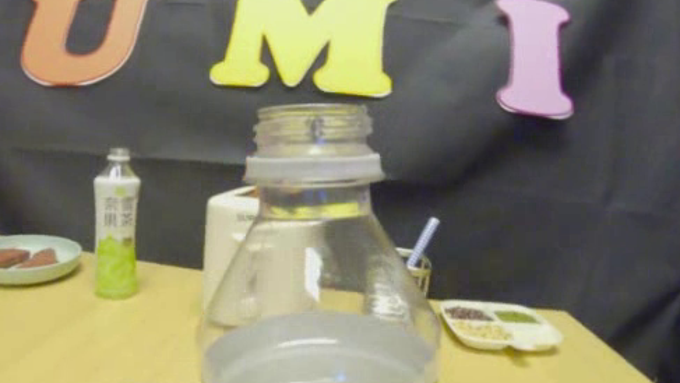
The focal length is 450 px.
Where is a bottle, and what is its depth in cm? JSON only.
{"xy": [316, 338], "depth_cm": 10.4}
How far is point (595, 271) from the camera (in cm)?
75.5
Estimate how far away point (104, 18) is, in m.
0.720
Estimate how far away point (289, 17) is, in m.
0.726
